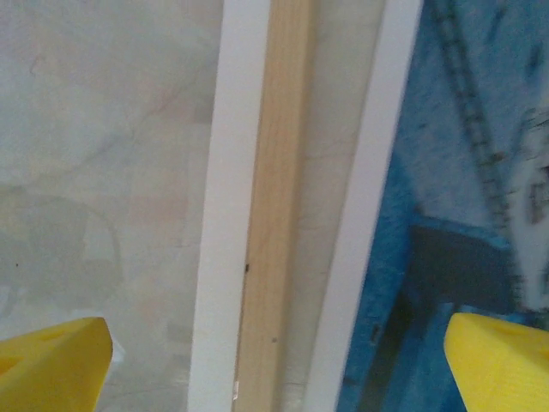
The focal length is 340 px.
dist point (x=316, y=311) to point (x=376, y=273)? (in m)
0.036 metres
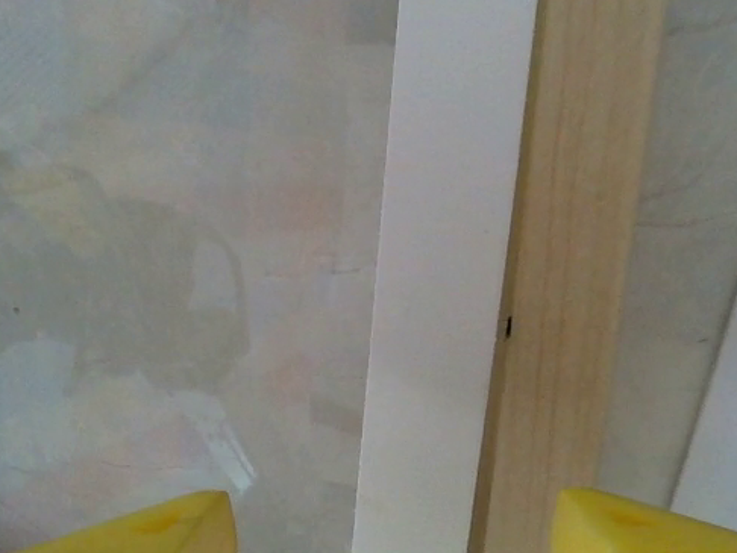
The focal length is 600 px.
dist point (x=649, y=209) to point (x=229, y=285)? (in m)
0.105 metres
